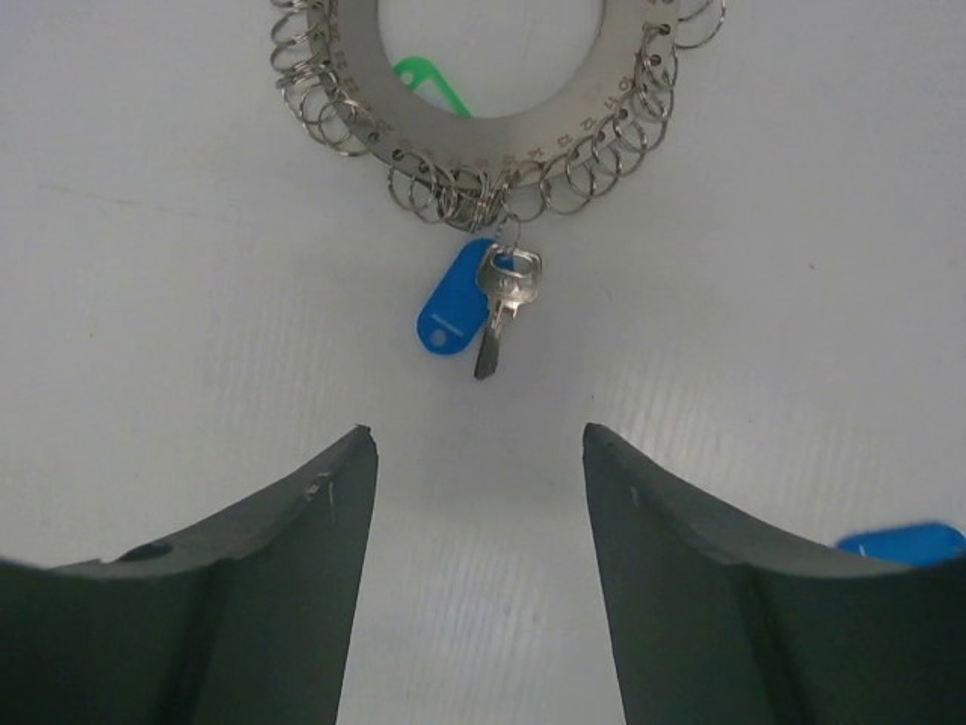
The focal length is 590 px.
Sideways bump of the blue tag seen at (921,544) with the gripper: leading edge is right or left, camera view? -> right
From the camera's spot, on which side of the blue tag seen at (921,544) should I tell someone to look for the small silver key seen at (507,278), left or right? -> left
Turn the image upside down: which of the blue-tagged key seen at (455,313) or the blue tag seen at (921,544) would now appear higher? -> the blue tag
